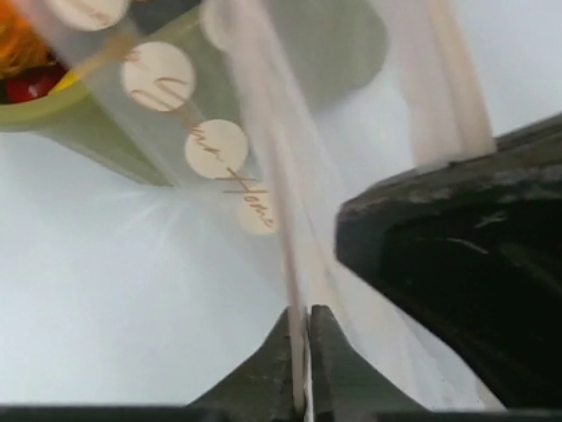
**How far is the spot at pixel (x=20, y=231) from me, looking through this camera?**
431 mm

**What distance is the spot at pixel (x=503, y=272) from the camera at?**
81 mm

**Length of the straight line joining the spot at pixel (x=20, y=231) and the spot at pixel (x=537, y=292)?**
431 mm

